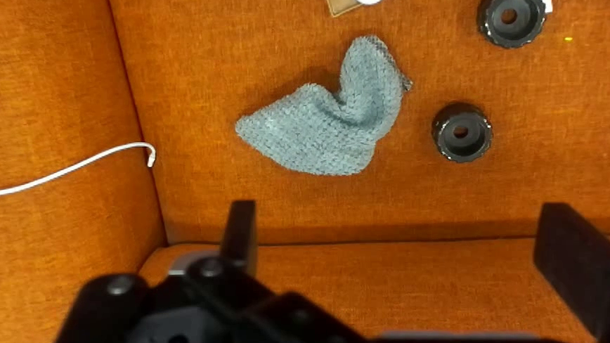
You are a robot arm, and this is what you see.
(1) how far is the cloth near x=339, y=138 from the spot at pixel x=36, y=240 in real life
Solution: Taking depth into account, the spot at pixel x=36, y=240 and the cloth near x=339, y=138 are 0.323 metres apart.
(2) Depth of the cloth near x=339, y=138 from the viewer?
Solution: The cloth near x=339, y=138 is at a depth of 0.518 metres.
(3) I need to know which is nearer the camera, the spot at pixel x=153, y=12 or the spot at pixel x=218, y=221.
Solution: Of the spot at pixel x=218, y=221 and the spot at pixel x=153, y=12, the one nearer the lens is the spot at pixel x=153, y=12.
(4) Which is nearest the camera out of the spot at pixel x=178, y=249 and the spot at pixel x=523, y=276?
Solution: Weighing the spot at pixel x=178, y=249 against the spot at pixel x=523, y=276 for camera distance, the nearer is the spot at pixel x=523, y=276.
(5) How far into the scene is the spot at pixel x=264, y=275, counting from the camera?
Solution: The z-distance from the camera to the spot at pixel x=264, y=275 is 0.599 metres.
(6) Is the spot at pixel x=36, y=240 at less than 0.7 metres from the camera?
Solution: yes
